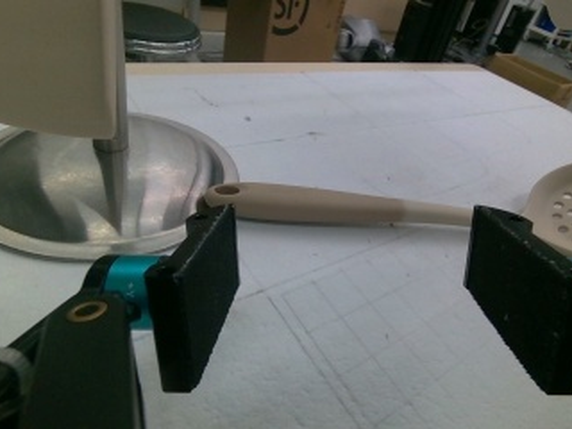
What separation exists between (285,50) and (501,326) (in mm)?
1834

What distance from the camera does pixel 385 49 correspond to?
2.339 metres

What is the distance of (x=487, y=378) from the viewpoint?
0.581 feet

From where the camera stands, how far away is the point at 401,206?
24.2 centimetres

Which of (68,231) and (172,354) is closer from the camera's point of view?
(172,354)

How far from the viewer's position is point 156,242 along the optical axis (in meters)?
0.204

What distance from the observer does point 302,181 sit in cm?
27.6

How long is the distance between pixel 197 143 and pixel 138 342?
0.509ft

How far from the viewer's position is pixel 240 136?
0.308 metres

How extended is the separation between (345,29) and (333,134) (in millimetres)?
2268

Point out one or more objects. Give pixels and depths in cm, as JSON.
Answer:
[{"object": "skimmer", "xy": [367, 208], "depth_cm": 23.7}]

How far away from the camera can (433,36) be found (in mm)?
1654

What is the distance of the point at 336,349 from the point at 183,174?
0.143m

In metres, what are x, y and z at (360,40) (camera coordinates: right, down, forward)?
(0.457, -1.070, 2.346)

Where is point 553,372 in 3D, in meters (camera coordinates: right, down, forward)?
(0.050, 0.030, 0.069)

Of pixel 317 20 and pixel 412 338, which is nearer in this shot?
pixel 412 338

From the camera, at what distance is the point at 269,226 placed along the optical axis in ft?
0.763

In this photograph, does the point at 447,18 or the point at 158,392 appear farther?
the point at 447,18
